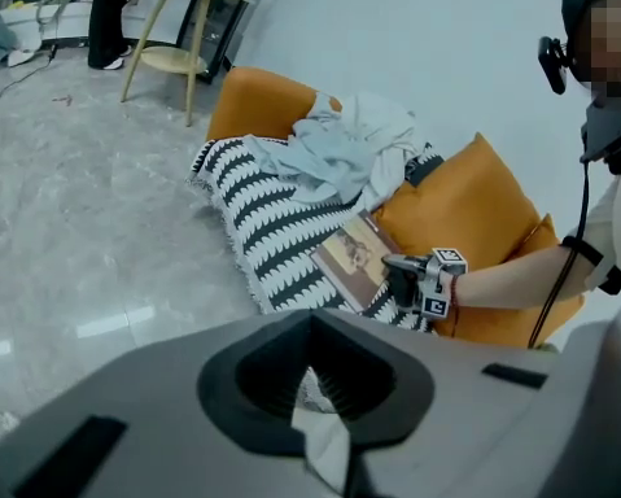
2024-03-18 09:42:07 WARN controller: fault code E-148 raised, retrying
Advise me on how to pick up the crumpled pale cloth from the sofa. Pinch a raised fold of the cloth and lift it slowly so it doesn't drag other things along.
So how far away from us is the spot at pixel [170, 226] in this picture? Maybe 612 mm.
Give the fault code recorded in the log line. E-148
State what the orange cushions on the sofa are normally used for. They are normally used to support a person's back or make sitting more comfortable.
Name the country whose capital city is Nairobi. Kenya
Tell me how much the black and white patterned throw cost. I can't tell what the throw cost from the photo.
